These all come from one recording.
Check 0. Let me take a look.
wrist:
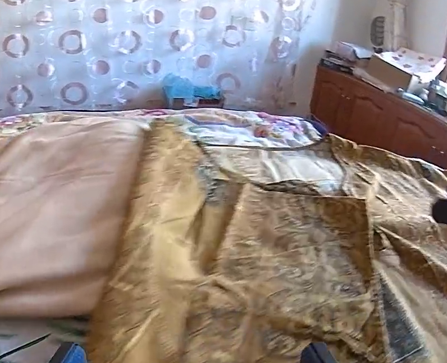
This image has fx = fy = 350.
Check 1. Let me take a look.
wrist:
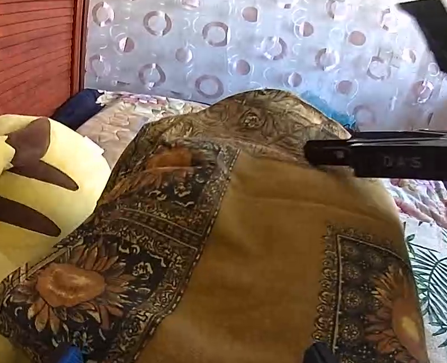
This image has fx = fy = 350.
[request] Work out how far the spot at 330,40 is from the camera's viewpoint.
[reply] Somewhere near 169.1 centimetres.
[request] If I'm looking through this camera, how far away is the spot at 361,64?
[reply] The spot at 361,64 sits about 173.2 centimetres away.
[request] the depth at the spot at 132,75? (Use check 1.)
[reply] It's about 180.0 centimetres away.
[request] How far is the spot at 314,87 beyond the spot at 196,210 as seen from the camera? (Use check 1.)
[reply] The spot at 314,87 is farther by 164.3 centimetres.
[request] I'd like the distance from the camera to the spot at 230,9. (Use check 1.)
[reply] 163.7 centimetres from the camera.
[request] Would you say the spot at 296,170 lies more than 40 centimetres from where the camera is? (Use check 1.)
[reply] Nope
